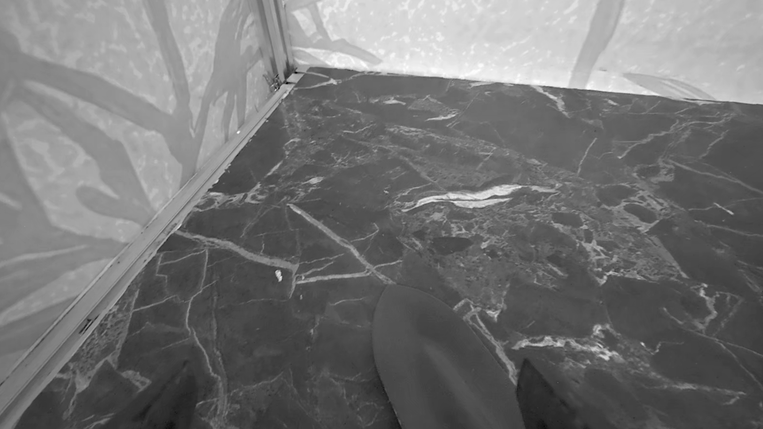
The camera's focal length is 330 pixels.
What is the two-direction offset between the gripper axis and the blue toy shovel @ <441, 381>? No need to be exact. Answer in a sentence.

The alignment correction needed for the blue toy shovel @ <441, 381> in the gripper frame is 5 centimetres to the right and 7 centimetres down.

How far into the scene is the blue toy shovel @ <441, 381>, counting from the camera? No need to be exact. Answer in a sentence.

By my estimate, the blue toy shovel @ <441, 381> is 17 centimetres from the camera.

